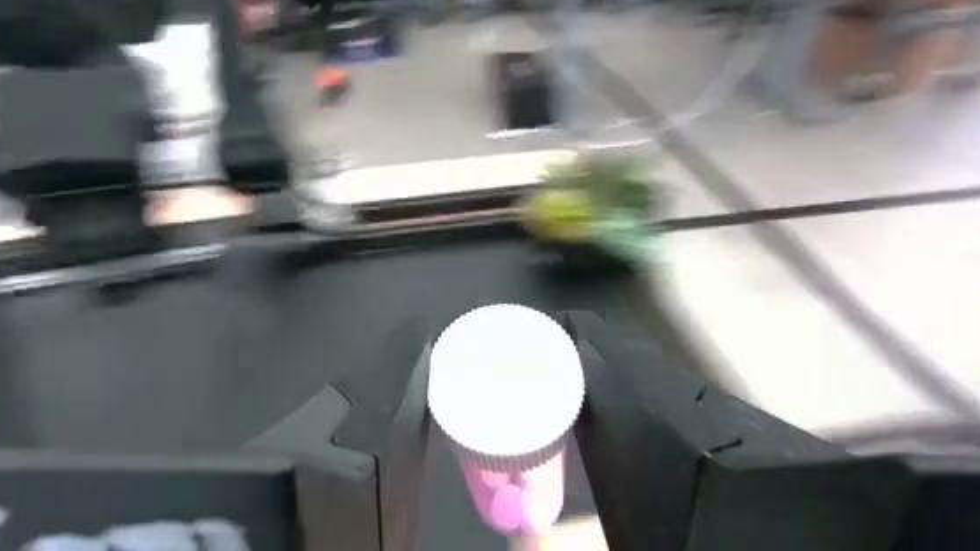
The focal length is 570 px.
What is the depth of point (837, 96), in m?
2.954
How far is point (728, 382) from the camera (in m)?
0.457
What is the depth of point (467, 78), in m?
3.339
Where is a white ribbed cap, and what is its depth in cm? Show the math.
Pixel: (504, 373)
Edges: (500, 468), (512, 306)
Size in the image = sqrt((512 - 500)**2 + (468 - 306)**2) = 162 px
True size ~ 2.9 cm
Distance = focal length * true size / size in the image = 570 * 2.9 / 162 = 10.2 cm
